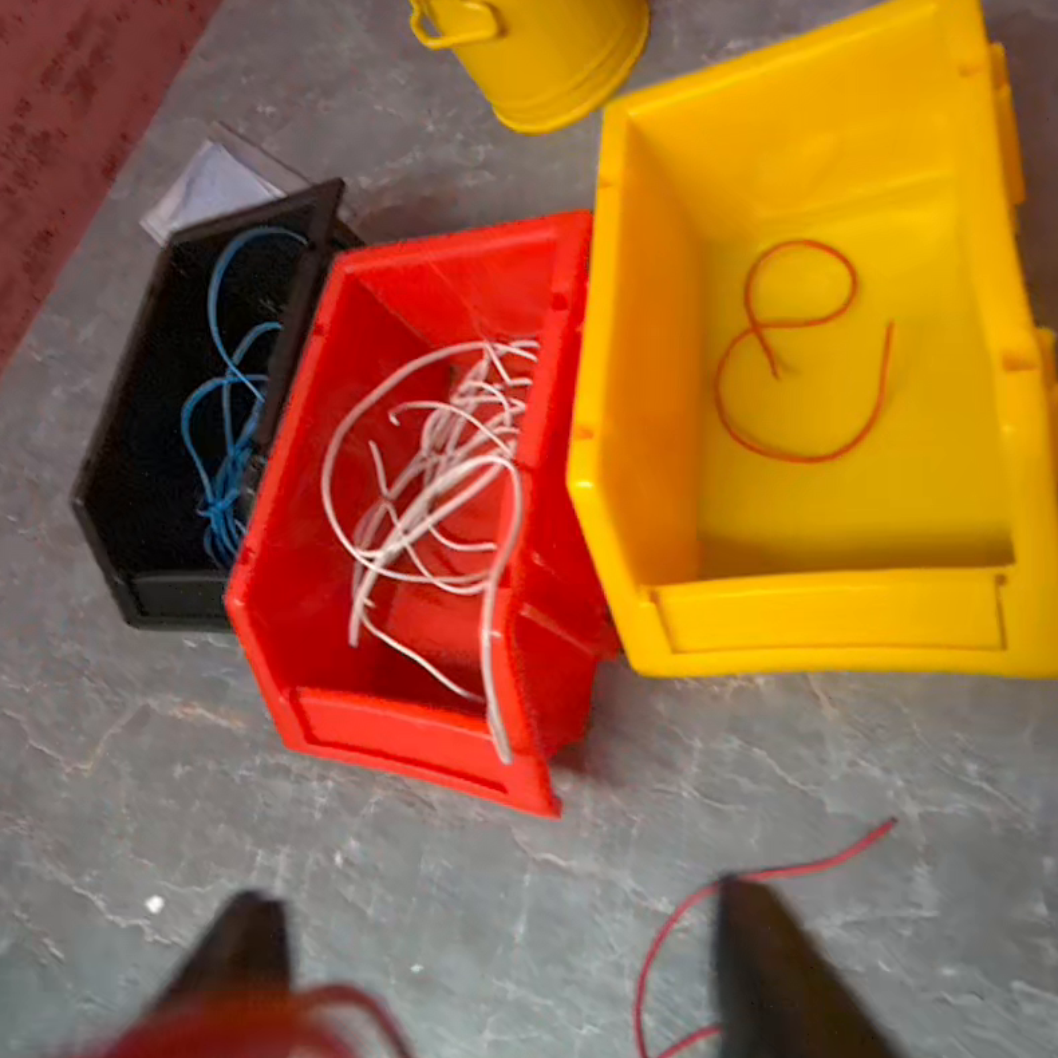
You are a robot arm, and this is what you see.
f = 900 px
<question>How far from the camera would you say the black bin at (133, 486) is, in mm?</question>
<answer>428 mm.</answer>
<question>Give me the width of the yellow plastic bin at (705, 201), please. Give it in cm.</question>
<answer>11.9 cm.</answer>
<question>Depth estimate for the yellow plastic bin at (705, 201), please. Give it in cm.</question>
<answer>34.7 cm.</answer>
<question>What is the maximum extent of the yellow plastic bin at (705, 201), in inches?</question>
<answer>7.1 in.</answer>
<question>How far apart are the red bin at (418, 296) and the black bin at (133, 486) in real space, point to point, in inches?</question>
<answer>6.6 in.</answer>
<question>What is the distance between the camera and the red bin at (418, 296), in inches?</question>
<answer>14.7 in.</answer>
